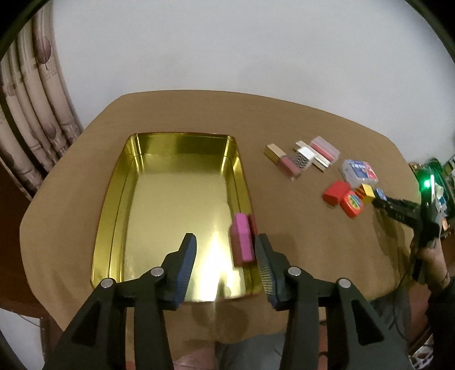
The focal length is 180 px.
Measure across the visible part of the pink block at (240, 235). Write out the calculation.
Real size ~ 5.8 cm
Endpoints: (238, 213), (244, 264)
Apparent size = sqrt((244 - 238)**2 + (264 - 213)**2) = 51 px
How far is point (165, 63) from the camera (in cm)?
42.3
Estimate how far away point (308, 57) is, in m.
0.372
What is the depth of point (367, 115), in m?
0.467
